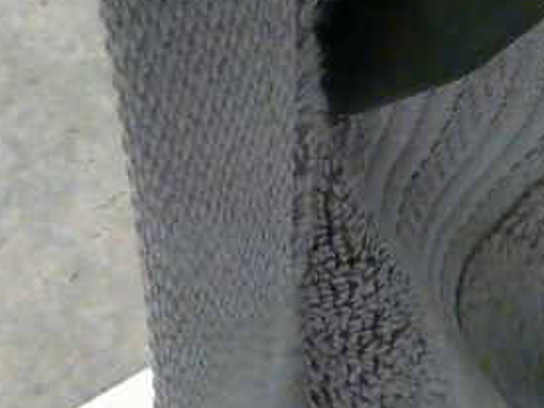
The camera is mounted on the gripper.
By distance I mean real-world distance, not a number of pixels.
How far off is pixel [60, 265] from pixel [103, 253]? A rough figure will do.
4 cm or so.

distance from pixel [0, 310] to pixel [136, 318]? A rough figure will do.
Somewhere around 11 cm.

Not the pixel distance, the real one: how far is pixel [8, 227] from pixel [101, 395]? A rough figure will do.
~16 cm

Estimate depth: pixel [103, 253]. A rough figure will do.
Its depth is about 66 cm.

